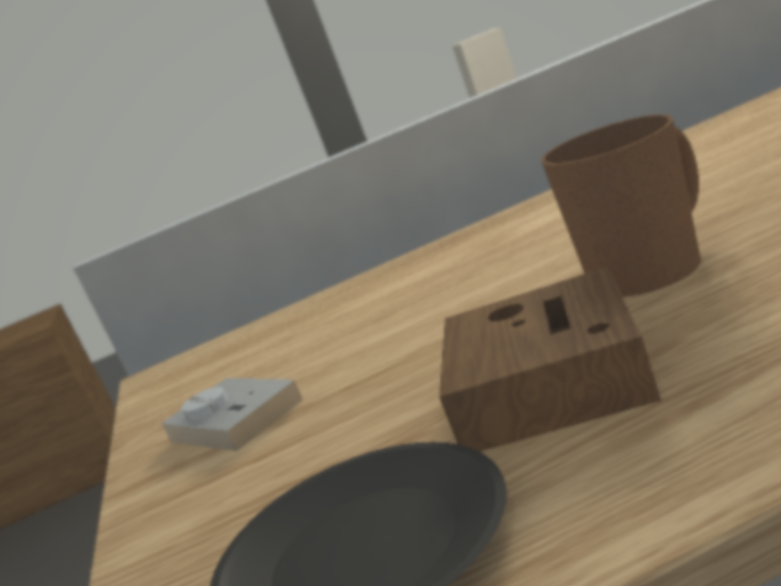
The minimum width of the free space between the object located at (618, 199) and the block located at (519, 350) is 3.2cm.
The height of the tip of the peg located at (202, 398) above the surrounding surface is 0.8cm.
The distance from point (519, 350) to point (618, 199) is 13.9cm.
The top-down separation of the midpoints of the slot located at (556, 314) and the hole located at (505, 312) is 3.8cm.
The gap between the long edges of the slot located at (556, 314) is 1.1cm.
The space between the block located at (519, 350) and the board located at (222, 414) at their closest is 12.2cm.
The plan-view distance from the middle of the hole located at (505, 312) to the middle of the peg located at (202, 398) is 23.0cm.
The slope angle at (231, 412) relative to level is 5°.
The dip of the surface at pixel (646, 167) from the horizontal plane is 87°.
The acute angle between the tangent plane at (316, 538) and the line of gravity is 90°.
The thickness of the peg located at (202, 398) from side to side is 3.2cm.
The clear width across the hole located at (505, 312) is 2.2cm.
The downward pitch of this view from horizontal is 17°.
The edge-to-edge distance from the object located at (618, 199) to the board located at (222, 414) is 21.1cm.
